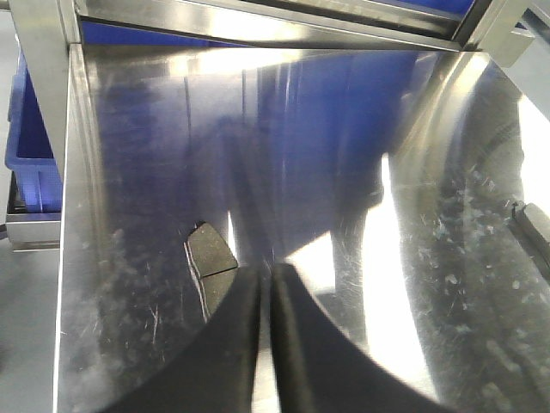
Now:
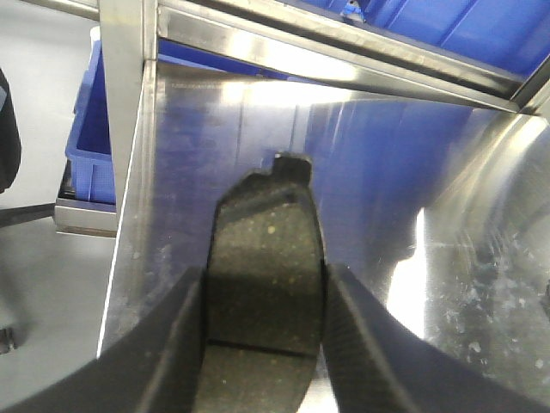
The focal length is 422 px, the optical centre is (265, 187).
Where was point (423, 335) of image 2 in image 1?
[399, 277]
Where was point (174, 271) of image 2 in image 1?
[129, 255]
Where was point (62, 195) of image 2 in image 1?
[12, 211]
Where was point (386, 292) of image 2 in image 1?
[359, 241]
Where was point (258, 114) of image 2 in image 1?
[199, 84]
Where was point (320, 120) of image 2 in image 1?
[270, 83]
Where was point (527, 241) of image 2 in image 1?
[486, 170]
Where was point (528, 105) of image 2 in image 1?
[469, 42]
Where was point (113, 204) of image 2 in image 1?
hidden
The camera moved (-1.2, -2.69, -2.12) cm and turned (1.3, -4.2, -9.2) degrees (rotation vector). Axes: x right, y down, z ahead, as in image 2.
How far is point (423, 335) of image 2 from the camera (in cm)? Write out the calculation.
In image 1: (399, 277)
Lens distortion: small
Without the rotation = (399, 277) rotated by (-1.3, 4.2, 9.2) degrees = (417, 313)
Shift in y = 313 − 335 = -22 px
Pixels from centre = 313 − 187 = 126 px
Depth = (focal length × move down − pixels from centre × move ahead) / shift = (422 × (-2.69) − 126 × (-2.12)) / (-22) = (-1135.18 − (-267.12)) / (-22) = -868.06 / (-22) = 39.5 cm
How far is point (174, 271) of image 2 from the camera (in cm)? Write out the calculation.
In image 1: (129, 255)
Lens distortion: small
Without the rotation = (129, 255) rotated by (-1.3, 4.2, 9.2) degrees = (152, 243)
Shift in y = 243 − 271 = -28 px
Pixels from centre = 243 − 187 = 56 px
Depth = (focal length × move down − pixels from centre × move ahead) / shift = (422 × (-2.69) − 56 × (-2.12)) / (-28) = (-1135.18 − (-118.72)) / (-28) = -1016.46 / (-28) = 36.3 cm
